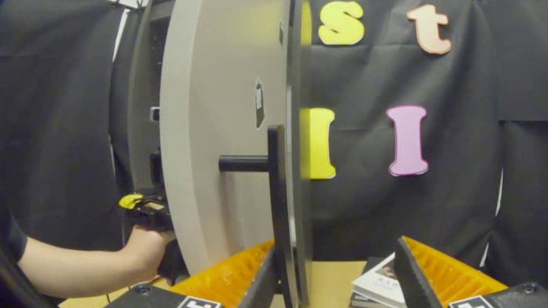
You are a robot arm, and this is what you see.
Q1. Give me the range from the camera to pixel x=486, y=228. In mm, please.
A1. approx. 681 mm

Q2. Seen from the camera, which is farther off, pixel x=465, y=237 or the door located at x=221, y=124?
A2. pixel x=465, y=237

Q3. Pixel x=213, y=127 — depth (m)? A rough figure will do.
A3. approx. 0.14 m

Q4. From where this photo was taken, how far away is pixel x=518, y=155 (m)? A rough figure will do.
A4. approx. 0.57 m

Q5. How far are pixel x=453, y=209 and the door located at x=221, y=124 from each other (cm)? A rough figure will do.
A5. approx. 91 cm

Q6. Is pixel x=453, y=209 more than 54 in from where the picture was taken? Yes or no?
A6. no

